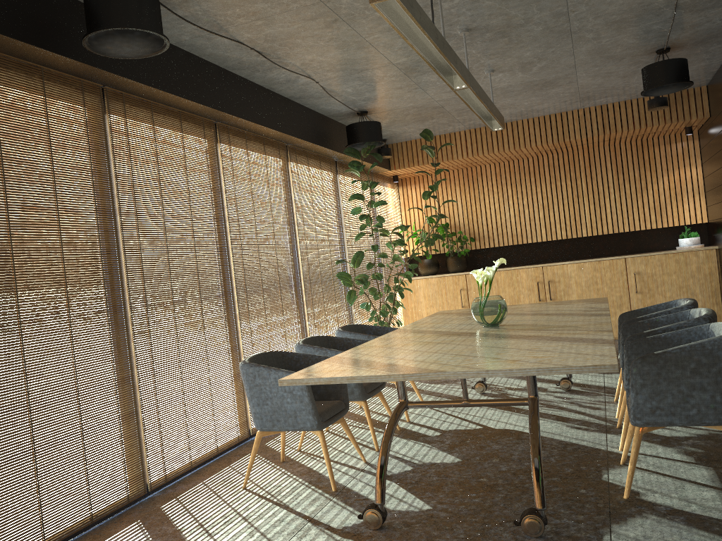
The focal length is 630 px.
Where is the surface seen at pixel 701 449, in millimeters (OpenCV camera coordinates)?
(2368, 1244, 4353)

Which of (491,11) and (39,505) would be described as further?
(491,11)

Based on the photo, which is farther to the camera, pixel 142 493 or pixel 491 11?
pixel 491 11

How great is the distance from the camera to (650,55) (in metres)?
6.86

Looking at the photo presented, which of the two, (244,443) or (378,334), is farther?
(378,334)

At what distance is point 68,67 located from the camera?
4179mm

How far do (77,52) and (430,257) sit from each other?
746 centimetres

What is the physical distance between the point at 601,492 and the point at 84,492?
10.8 ft

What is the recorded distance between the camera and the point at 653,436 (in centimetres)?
474

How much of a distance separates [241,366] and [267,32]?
2.67 m

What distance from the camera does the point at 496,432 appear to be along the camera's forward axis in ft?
17.4

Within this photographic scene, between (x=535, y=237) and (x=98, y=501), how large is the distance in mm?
8192

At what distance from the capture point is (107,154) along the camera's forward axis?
460 cm

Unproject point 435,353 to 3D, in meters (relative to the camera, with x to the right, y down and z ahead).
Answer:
(0.47, 0.52, 3.91)

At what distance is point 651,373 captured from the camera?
11.7ft

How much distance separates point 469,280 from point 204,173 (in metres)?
5.76

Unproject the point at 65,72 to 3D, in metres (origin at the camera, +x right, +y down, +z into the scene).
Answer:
(-2.02, -1.35, 4.27)

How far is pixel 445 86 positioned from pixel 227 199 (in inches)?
114

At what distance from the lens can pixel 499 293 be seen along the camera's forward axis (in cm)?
1020

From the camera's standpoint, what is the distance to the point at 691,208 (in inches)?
382

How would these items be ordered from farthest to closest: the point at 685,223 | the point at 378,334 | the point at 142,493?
the point at 685,223
the point at 378,334
the point at 142,493

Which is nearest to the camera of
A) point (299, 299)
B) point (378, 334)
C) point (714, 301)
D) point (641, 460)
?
point (641, 460)

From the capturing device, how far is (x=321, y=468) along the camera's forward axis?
15.9 feet
